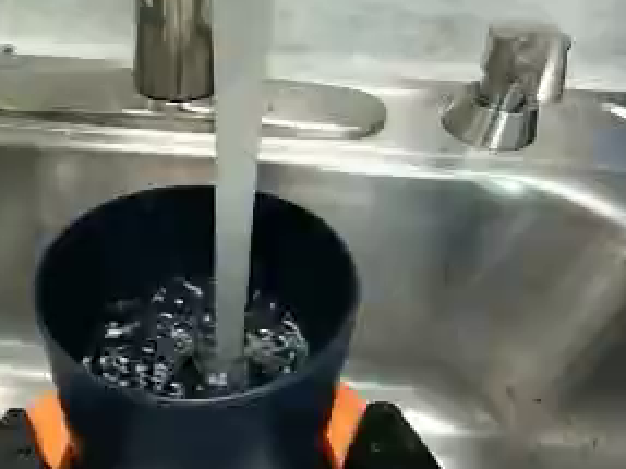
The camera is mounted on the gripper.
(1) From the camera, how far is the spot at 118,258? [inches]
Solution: 5.4 inches
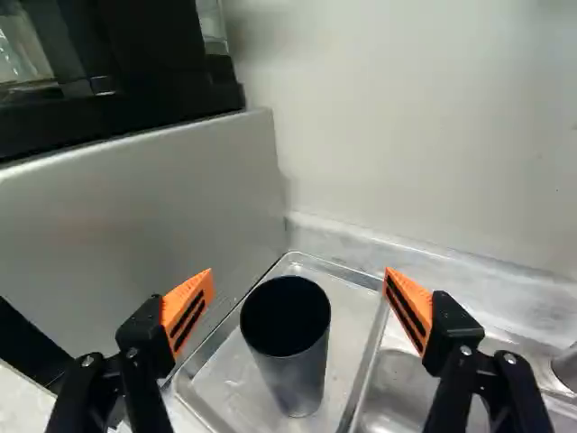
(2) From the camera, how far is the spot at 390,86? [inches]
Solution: 12.1 inches
